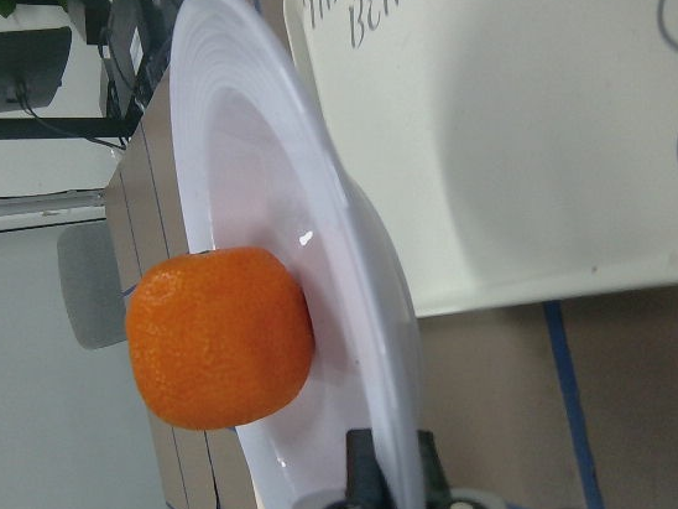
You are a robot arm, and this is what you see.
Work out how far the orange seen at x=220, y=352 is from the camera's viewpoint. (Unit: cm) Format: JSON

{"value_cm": 19.1}

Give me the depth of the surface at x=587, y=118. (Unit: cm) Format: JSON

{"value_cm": 24.1}

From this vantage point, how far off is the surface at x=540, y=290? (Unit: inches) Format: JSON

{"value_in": 10.8}

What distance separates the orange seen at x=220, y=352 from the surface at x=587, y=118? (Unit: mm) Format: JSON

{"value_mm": 178}

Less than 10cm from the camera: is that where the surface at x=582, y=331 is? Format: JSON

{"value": false}

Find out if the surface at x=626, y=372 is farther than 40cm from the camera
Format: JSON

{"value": false}

